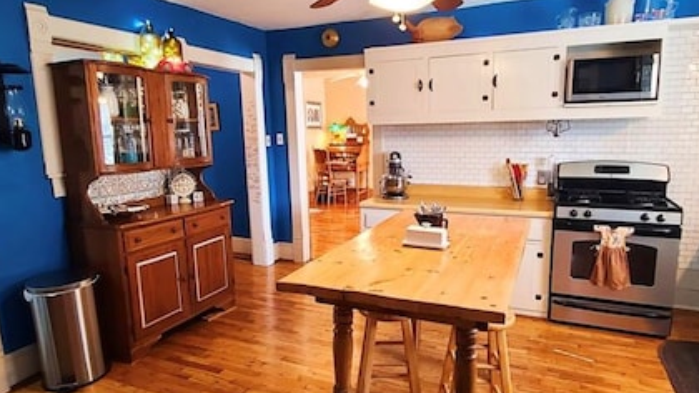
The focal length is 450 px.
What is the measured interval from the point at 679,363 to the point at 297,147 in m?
3.56

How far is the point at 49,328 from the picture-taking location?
8.28 feet

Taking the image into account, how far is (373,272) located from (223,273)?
2167 millimetres

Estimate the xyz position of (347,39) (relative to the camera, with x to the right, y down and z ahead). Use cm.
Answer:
(-2, -149, 420)

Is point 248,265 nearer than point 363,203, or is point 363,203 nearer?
point 363,203

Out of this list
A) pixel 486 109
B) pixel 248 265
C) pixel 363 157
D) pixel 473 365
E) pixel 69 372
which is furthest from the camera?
pixel 363 157

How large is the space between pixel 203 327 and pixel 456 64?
2780mm

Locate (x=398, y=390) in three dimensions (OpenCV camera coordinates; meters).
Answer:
(0.27, 1.06, 2.45)

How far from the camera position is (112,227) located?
2713 millimetres

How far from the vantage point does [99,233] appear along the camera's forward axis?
2777 mm

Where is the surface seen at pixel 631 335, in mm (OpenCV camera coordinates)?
(1913, 941, 2986)

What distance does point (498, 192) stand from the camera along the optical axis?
3.79 m

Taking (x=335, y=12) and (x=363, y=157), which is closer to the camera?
(x=335, y=12)

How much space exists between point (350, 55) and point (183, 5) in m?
1.48

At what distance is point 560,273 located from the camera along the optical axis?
10.3ft

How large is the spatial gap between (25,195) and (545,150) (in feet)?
11.9

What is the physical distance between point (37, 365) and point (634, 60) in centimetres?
429

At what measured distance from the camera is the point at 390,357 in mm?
2831

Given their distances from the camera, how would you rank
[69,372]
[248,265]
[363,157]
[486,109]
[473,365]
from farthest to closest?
1. [363,157]
2. [248,265]
3. [486,109]
4. [69,372]
5. [473,365]

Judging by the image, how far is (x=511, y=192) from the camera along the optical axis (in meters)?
3.67

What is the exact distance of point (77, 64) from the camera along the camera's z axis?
2.64 m

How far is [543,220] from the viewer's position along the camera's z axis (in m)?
3.14

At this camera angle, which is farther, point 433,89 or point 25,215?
point 433,89
